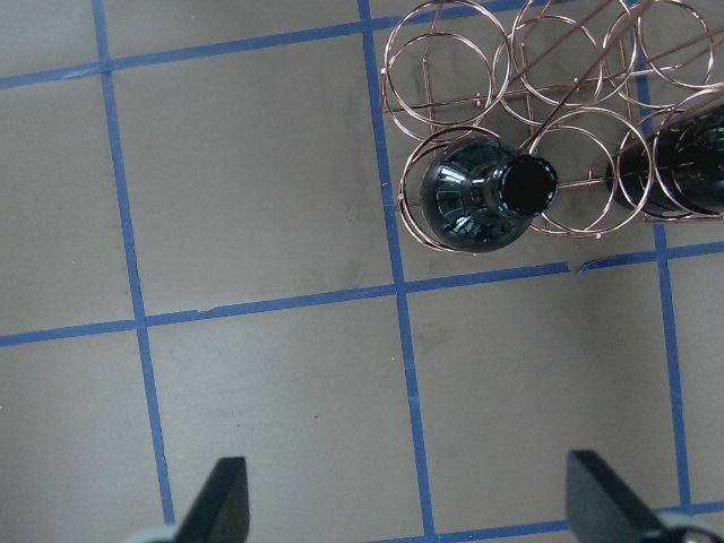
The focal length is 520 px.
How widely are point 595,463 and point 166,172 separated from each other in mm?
446

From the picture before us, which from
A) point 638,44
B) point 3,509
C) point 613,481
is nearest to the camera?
point 613,481

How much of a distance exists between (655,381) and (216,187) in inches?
17.29

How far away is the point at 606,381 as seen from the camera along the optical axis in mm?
477

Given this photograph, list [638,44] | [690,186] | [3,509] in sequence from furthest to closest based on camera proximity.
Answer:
[3,509] > [638,44] > [690,186]

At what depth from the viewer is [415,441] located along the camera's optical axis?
1.595 ft

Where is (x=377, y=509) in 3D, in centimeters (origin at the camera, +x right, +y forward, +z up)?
(0.8, 49.1, -22.7)

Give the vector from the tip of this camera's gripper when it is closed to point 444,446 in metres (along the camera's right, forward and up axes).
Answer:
(0.059, 0.326, -0.105)

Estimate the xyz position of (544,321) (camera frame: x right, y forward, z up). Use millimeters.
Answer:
(160, 477, -49)

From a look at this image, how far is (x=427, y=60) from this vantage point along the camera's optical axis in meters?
0.469

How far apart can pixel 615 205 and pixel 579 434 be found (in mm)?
212

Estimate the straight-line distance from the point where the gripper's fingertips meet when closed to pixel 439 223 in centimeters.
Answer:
18.2

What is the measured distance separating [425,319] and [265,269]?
155mm

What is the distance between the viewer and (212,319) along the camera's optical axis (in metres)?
0.487

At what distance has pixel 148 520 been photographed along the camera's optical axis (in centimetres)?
49.8

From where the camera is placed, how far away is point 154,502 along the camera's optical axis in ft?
1.632

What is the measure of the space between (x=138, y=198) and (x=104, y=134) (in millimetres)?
67

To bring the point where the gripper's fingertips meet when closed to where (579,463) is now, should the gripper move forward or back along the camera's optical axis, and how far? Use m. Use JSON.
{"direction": "back", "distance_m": 0.023}

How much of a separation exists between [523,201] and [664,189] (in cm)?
19.3

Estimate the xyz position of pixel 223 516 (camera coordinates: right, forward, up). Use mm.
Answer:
(-33, 120, -57)

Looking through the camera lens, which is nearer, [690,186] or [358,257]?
[690,186]

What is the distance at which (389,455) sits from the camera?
488mm

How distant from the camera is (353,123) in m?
0.474

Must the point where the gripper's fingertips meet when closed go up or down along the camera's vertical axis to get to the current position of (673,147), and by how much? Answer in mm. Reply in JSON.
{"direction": "up", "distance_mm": 141}

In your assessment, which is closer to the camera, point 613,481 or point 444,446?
point 613,481

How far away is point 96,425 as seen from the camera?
0.495 m
